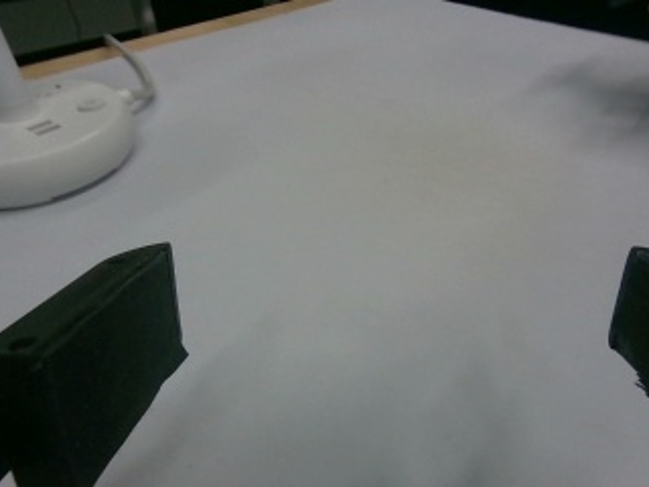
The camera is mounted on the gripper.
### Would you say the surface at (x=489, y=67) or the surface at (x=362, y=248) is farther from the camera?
The surface at (x=489, y=67)

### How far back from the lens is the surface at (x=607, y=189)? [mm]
262 mm

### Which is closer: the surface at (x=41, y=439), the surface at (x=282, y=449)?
The surface at (x=41, y=439)

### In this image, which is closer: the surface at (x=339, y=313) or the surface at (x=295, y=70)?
The surface at (x=339, y=313)

